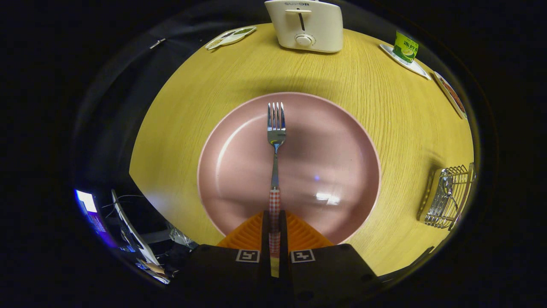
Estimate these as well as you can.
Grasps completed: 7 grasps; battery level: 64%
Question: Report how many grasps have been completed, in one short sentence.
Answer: 7 grasps have been completed.

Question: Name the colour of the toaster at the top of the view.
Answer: White or cream

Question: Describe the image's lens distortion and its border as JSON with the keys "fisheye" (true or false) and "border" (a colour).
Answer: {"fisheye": true, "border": "black"}

Question: Is it the case that the surface at (x=358, y=133) lies farther from the camera than the spot seen at (x=171, y=140)?
Answer: no

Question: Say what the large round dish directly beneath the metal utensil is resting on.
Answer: The wooden table

